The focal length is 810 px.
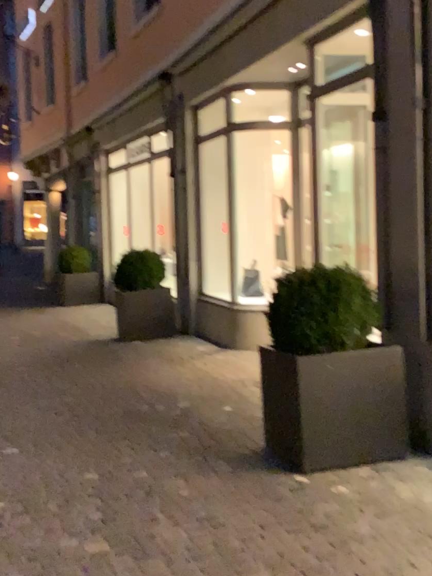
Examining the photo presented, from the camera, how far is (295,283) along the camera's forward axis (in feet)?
14.6

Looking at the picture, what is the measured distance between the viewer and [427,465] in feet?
13.7

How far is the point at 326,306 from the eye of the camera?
431cm

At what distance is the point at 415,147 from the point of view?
4433 mm

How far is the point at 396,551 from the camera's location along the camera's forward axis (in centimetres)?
315

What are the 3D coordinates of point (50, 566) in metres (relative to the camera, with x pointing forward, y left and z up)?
(3.20, 0.64, -1.08)

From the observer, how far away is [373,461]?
4.30m

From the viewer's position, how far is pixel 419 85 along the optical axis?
439cm

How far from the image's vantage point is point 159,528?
3535 millimetres

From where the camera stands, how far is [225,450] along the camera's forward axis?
183 inches
